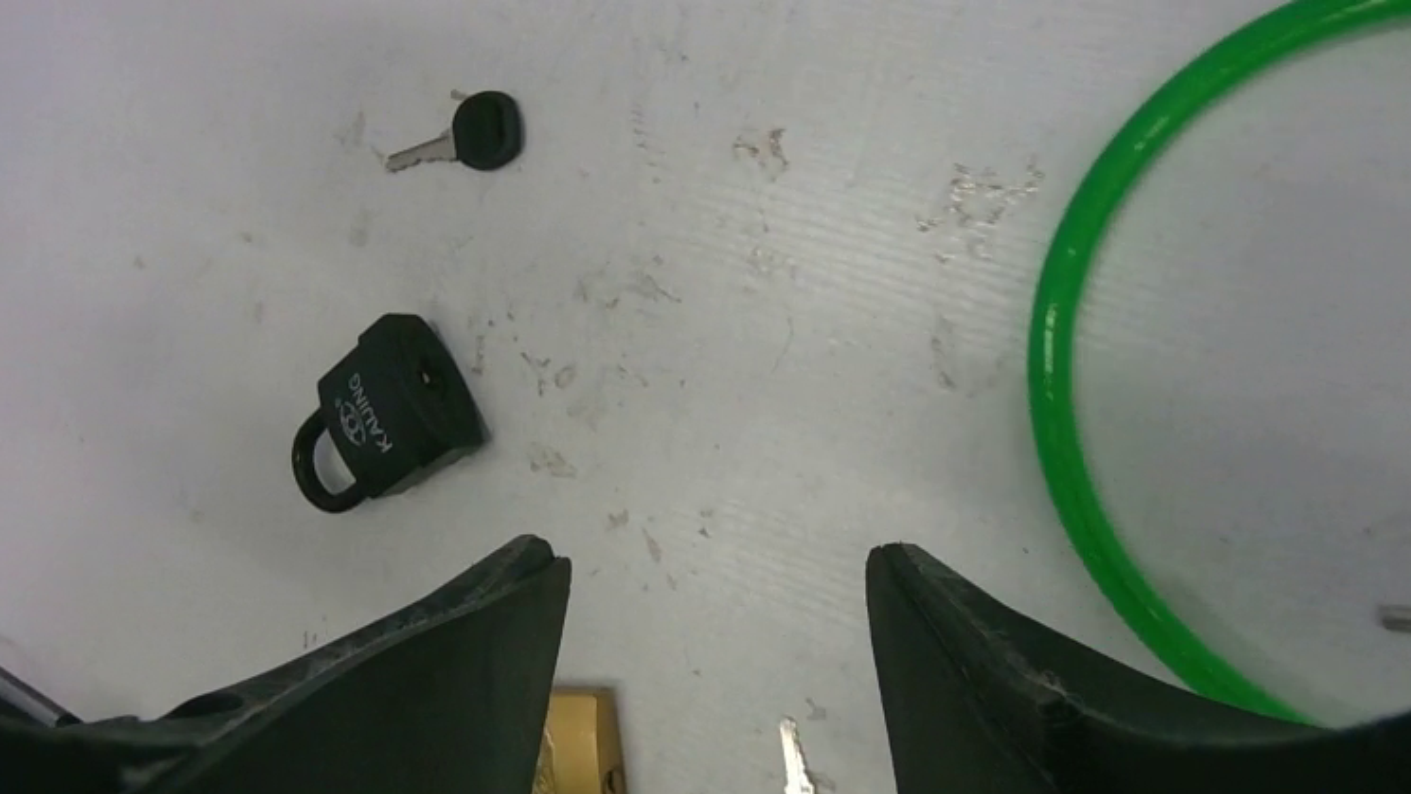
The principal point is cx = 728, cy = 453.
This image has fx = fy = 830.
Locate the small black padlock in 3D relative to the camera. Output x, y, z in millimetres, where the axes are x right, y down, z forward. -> (-120, -13, 296)
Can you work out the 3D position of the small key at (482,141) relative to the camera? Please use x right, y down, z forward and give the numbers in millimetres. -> (-90, -114, 299)
